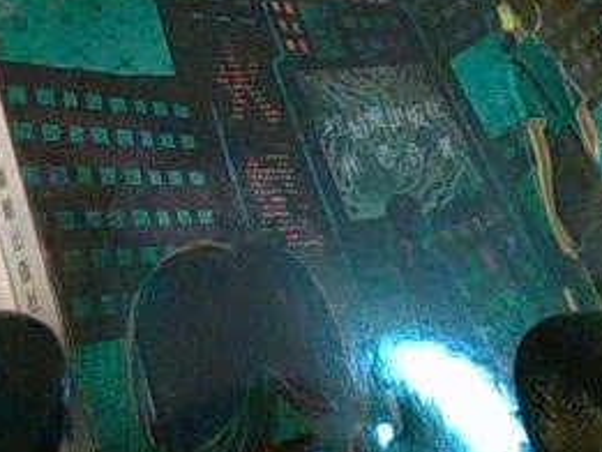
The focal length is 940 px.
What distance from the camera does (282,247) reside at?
0.121 metres

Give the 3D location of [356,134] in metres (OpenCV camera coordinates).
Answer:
(0.008, -0.013, 0.134)

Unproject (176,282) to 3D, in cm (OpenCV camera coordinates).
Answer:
(-1.5, 0.7, 11.1)

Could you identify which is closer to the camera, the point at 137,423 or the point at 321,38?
the point at 137,423

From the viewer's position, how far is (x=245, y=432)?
0.112m

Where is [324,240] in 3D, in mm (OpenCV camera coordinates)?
(3, 2, 125)

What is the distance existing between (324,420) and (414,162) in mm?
42

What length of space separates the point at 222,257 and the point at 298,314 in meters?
0.013

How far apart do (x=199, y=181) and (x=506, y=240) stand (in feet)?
0.175

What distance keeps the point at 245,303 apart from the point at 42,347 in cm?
2.8

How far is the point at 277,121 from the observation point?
4.98 inches

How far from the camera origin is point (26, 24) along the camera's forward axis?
0.110 metres

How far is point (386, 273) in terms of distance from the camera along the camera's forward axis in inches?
5.14

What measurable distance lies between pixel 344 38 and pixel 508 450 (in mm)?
64

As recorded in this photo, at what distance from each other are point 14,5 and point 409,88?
0.197 ft

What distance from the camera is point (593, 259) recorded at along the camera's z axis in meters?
0.157

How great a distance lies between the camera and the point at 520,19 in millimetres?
163

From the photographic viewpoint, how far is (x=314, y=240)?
12.5 centimetres

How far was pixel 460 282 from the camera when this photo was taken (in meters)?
0.139
